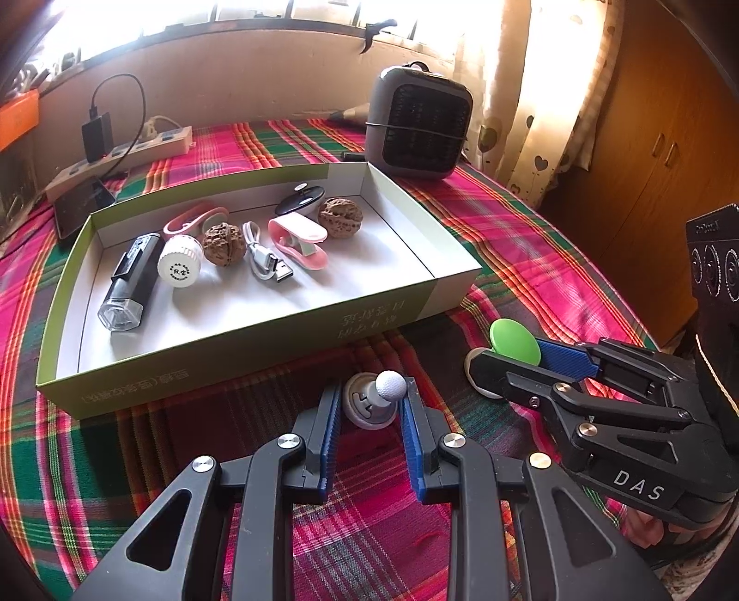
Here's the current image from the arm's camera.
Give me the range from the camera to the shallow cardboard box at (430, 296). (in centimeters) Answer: About 14.8cm
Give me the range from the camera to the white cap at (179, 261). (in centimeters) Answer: About 13.0cm
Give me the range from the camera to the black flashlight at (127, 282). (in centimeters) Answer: About 11.2cm
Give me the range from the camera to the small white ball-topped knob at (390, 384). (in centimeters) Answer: About 10.2cm
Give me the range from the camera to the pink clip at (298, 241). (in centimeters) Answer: About 16.6cm
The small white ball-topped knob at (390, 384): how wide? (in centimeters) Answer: About 1.2cm
